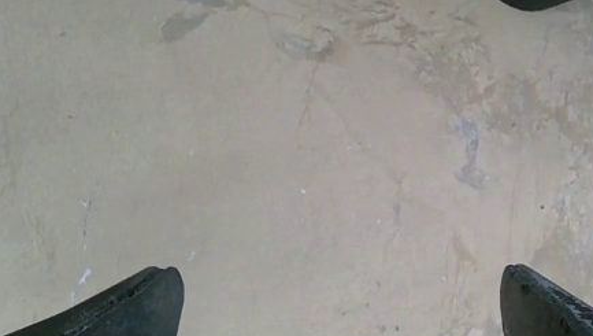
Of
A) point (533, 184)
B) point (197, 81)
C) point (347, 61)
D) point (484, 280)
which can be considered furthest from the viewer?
point (533, 184)

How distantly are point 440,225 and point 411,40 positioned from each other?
0.144m

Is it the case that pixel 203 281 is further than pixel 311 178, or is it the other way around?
pixel 311 178

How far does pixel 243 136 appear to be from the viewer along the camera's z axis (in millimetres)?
367

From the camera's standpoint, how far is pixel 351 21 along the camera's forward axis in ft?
1.389

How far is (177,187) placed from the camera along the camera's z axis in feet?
1.123

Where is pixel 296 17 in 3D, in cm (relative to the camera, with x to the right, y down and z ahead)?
(0.1, -10.1, 40.1)

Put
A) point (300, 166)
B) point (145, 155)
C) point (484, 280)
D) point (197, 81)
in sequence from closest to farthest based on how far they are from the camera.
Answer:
point (145, 155) → point (197, 81) → point (300, 166) → point (484, 280)

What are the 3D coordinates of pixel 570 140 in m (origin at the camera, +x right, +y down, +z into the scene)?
(0.258, -0.026, 0.529)

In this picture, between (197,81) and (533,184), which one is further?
(533,184)

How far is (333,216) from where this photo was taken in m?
0.389

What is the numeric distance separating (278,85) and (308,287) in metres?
0.130

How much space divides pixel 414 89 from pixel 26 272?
0.930 ft

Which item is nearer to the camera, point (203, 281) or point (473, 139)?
point (203, 281)

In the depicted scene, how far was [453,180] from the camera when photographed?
0.447m

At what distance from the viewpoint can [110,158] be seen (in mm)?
328

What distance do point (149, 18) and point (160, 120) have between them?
0.196 ft

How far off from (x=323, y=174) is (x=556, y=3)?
28.8 cm

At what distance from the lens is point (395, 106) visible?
1.412 feet

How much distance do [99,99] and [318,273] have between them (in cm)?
16.4

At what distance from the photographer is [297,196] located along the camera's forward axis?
1.241ft

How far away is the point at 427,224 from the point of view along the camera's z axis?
1.399 feet

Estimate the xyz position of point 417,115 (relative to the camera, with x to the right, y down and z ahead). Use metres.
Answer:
(0.092, -0.039, 0.439)
